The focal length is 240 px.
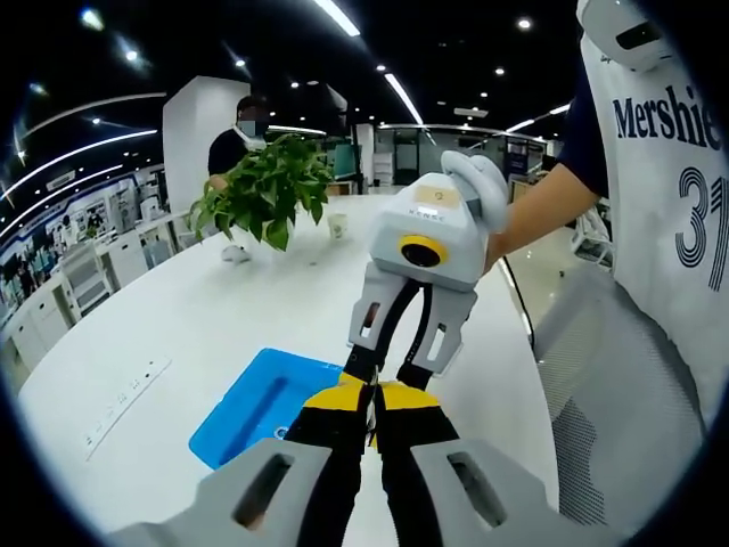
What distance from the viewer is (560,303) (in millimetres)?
284

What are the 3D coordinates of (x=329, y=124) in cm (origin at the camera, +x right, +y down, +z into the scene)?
(-31.7, -121.1, 164.1)

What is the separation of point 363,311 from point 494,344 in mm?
263

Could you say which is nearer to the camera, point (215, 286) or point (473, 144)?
point (215, 286)

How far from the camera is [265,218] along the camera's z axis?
52.0 centimetres

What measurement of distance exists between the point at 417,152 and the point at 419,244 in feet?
19.922

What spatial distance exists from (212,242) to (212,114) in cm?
278.3

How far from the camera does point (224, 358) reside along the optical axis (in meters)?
0.317

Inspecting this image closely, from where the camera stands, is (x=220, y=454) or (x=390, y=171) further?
(x=390, y=171)

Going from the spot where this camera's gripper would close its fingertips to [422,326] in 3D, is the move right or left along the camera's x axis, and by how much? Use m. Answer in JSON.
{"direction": "right", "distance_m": 0.033}

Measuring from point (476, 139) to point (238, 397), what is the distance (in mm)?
6358

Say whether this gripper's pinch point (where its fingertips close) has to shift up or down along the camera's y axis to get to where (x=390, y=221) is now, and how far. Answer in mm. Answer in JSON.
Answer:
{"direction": "up", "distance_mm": 87}

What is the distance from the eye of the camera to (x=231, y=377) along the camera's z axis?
11.16 inches

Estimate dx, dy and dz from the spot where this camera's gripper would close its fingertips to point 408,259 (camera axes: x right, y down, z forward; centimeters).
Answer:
(1.9, -6.8, 2.4)

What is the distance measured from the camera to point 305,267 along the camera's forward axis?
2.006ft

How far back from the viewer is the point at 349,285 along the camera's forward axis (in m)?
0.518

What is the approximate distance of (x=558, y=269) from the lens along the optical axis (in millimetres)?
2163

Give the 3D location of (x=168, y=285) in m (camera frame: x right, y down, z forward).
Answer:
(-0.617, 0.030, 0.546)

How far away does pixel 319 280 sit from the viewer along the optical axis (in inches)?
21.26

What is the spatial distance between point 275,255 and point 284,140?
1.119ft

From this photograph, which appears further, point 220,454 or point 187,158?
point 187,158

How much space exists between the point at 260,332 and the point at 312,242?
1.502ft

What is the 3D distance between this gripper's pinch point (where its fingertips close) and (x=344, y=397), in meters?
0.024

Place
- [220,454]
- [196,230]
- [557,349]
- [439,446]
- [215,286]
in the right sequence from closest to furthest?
1. [439,446]
2. [220,454]
3. [557,349]
4. [196,230]
5. [215,286]

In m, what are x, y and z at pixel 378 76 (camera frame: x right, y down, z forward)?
(0.163, -3.423, 3.096)

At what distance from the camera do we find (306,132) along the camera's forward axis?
4.434 meters

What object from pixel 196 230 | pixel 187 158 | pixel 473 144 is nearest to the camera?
pixel 196 230
